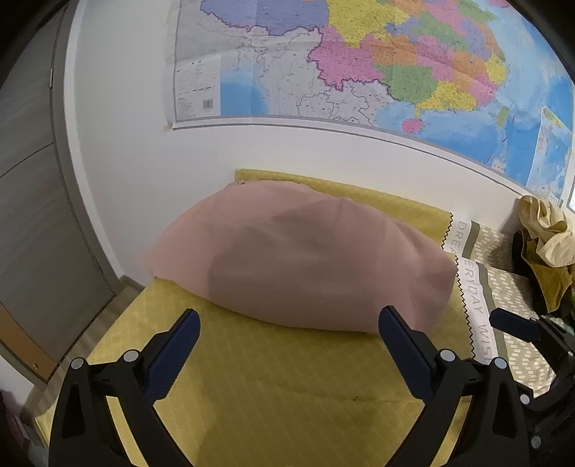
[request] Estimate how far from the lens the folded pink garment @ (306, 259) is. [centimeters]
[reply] 20.7 centimeters.
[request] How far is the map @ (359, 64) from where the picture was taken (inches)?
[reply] 9.9 inches.
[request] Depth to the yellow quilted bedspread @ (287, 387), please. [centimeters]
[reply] 15.5 centimeters.
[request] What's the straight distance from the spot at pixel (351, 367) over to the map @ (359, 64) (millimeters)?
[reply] 407 millimeters.
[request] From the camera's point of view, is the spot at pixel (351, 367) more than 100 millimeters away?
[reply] Yes.
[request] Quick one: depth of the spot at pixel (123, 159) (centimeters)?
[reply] 53.4 centimeters.
